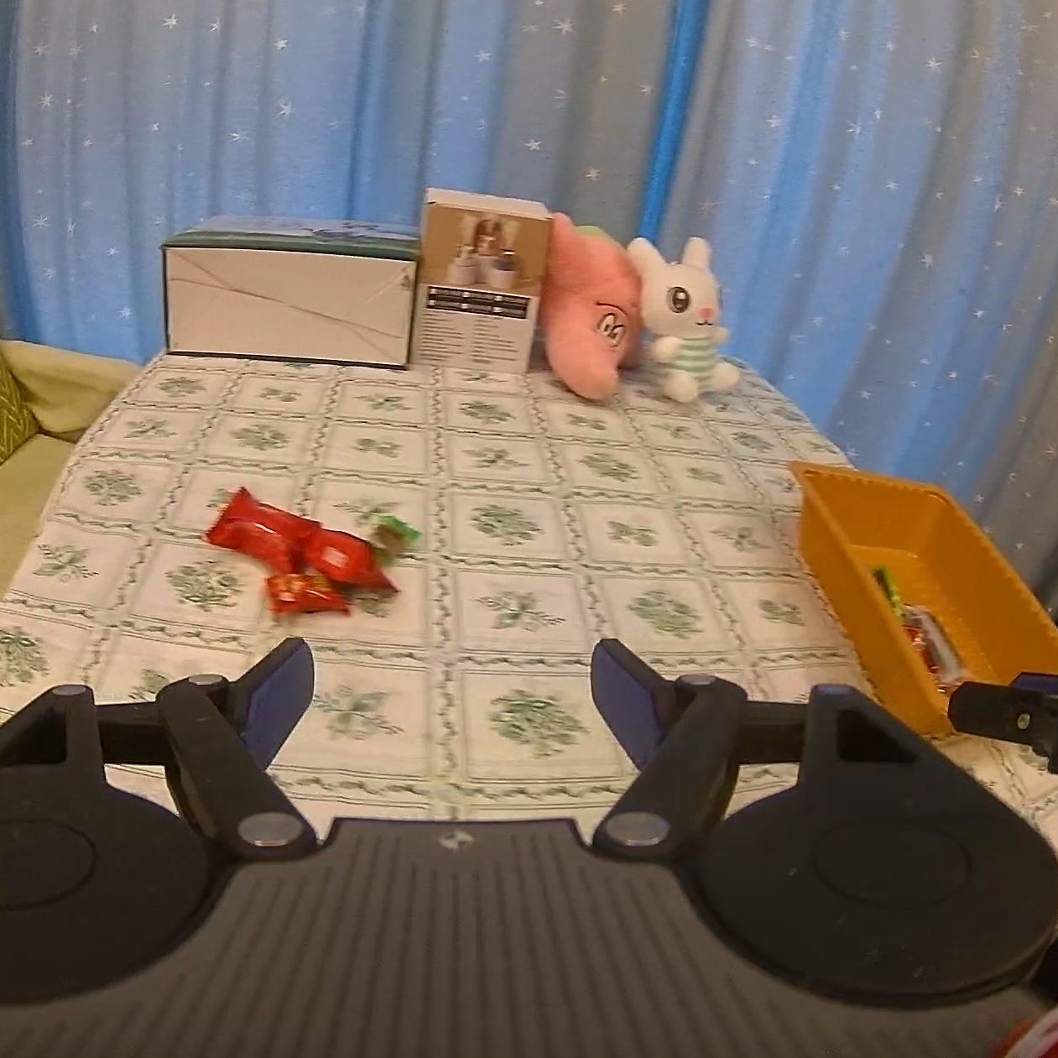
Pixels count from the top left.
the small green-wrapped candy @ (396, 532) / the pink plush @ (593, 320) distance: 0.386m
